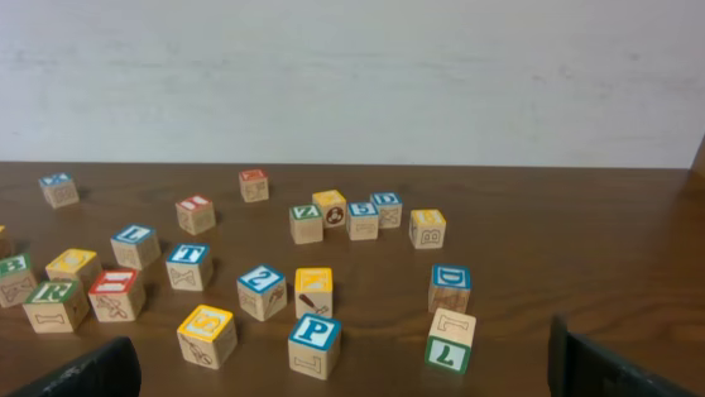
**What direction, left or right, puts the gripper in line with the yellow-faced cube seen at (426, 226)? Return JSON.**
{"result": "right"}

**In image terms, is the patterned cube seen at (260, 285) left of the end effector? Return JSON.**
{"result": true}

